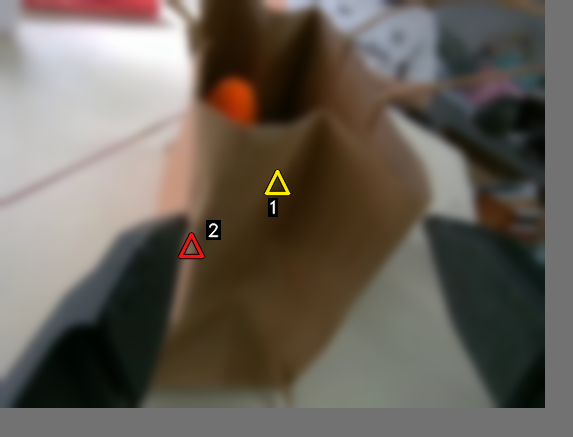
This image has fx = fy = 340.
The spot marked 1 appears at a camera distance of 4 in.
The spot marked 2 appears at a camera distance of 4 in.
